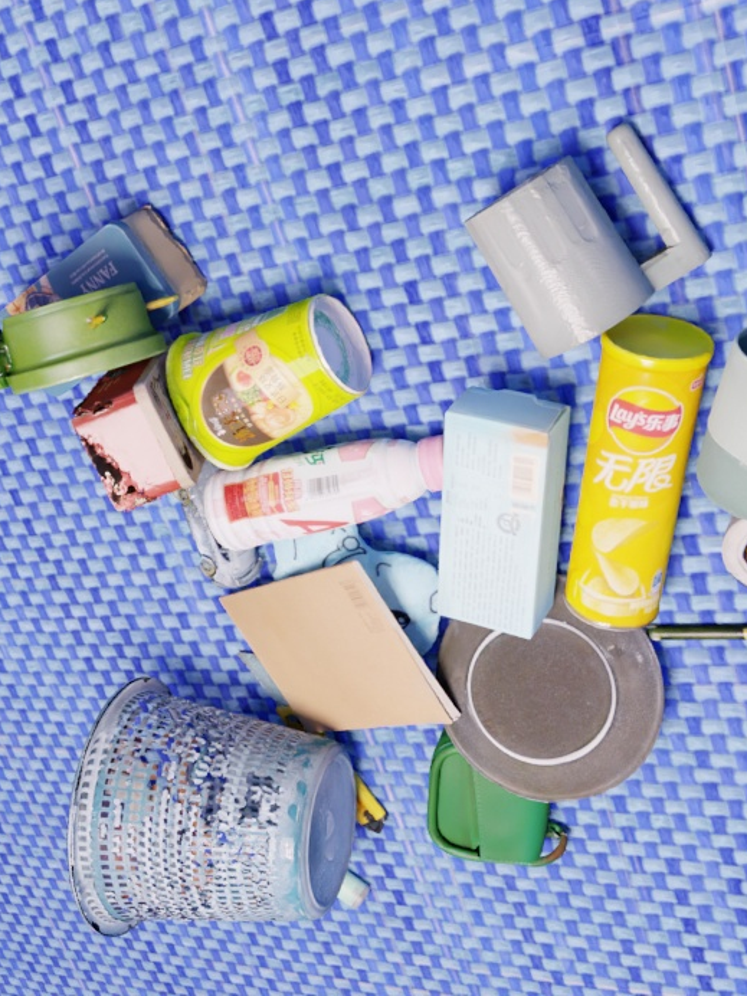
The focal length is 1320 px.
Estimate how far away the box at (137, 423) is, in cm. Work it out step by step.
Edges: (110, 370), (159, 498)
True size: about 10.4 cm
Apparent size = sqrt((159 - 110)^2 + (498 - 370)^2) = 137 px
Depth = focal length * true size / apparent size = 1320 * 10.4 / 137 = 100.2 cm
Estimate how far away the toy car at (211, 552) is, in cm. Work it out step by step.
Edges: (200, 470), (258, 579)
True size: about 10.3 cm
Apparent size = sqrt((258 - 200)^2 + (579 - 470)^2) = 123 px
Depth = focal length * true size / apparent size = 1320 * 10.3 / 123 = 110.5 cm
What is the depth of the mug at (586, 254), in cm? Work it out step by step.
Edges: (505, 294), (673, 190)
True size: about 12.6 cm
Apparent size = sqrt((673 - 505)^2 + (294 - 190)^2) = 198 px
Depth = focal length * true size / apparent size = 1320 * 12.6 / 198 = 84.0 cm
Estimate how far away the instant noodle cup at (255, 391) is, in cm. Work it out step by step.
Edges: (175, 412), (369, 347)
True size: about 15.2 cm
Apparent size = sqrt((369 - 175)^2 + (412 - 347)^2) = 205 px
Depth = focal length * true size / apparent size = 1320 * 15.2 / 205 = 97.9 cm
